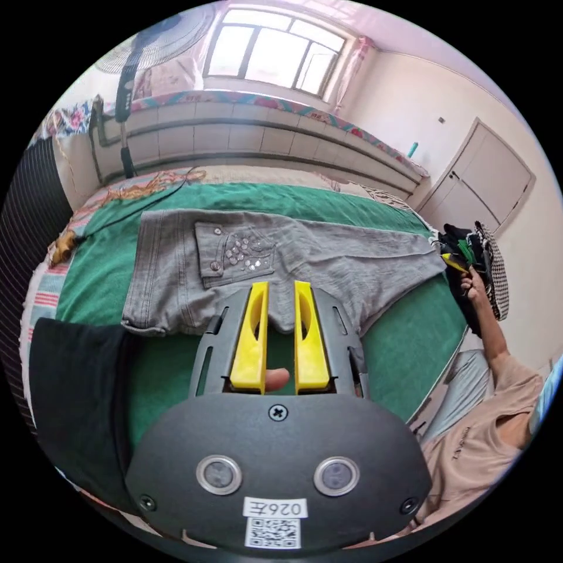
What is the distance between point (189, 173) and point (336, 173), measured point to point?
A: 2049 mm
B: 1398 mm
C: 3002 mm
B
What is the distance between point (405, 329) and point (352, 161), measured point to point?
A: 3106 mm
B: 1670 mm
B
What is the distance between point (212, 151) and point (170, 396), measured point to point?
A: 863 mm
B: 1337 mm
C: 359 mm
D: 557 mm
B
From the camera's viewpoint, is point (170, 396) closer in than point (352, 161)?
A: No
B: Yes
B
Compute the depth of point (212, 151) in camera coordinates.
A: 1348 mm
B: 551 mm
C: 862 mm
C
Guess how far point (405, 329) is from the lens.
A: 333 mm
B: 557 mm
A
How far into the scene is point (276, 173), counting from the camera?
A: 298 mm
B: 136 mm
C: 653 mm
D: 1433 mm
C
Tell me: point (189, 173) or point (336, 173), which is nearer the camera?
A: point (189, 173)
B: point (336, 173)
A
